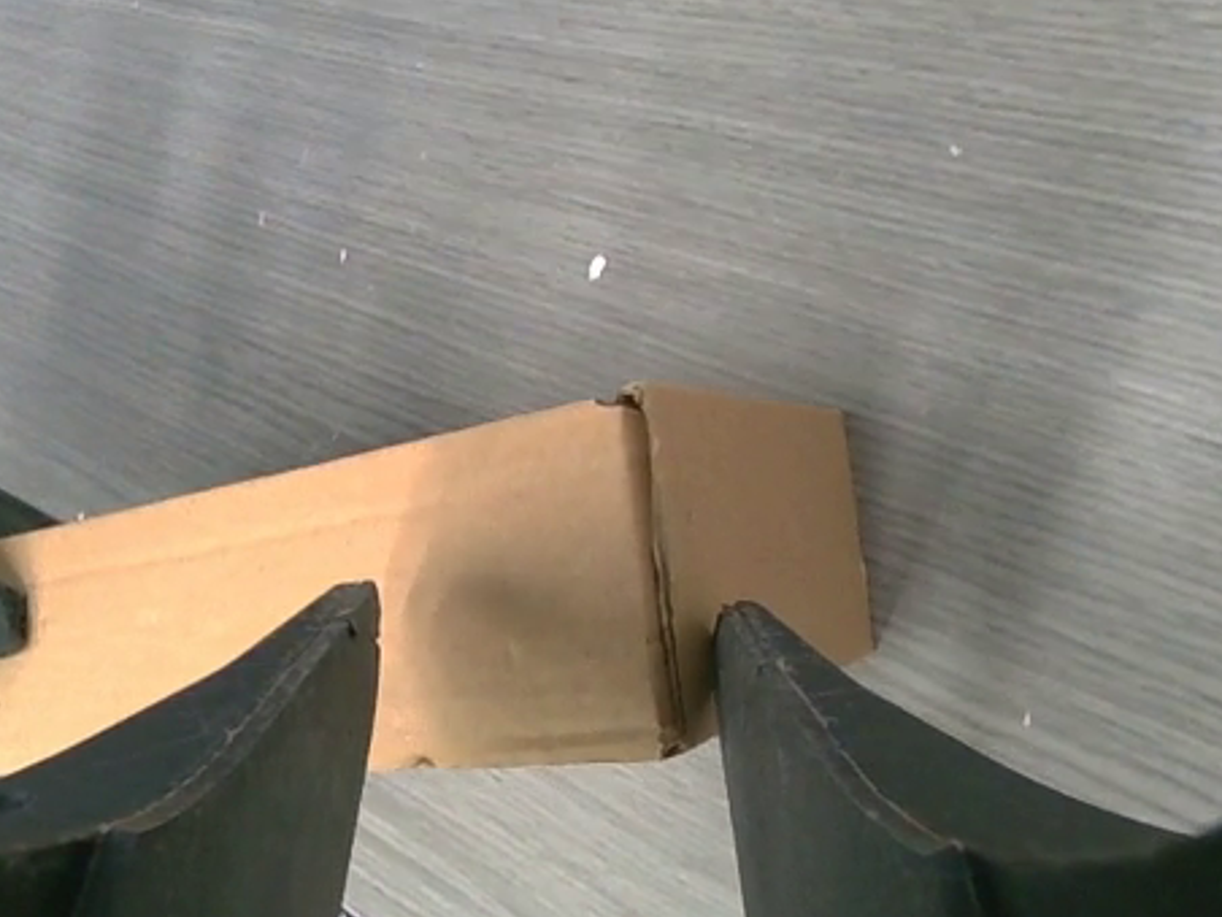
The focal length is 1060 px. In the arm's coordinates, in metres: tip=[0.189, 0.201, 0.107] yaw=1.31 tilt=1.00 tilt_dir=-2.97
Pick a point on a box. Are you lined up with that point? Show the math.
Box: pixel (552, 555)
Spot straight below the gripper: (541, 613)
Error right in the image ≈ 0.003 m
Error up in the image ≈ 0.008 m
Image right, in the arm's axes = (cos(yaw), sin(yaw)) = (cos(1.31), sin(1.31)) = (0.258, 0.966)
Image up, in the arm's axes = (-sin(yaw), cos(yaw)) = (-0.966, 0.258)
Move = error right × image right + error up × image up = 0.003 × (0.258, 0.966) + 0.008 × (-0.966, 0.258) = (-0.007, 0.005) m
Target = tip + move = (0.189, 0.201) + (-0.007, 0.005) = (0.182, 0.206) m
Length of the move = √((-0.007)² + 0.005²) = 0.009 m
Lined up (within 0.02 m)? 0.009 < 0.02, so yes
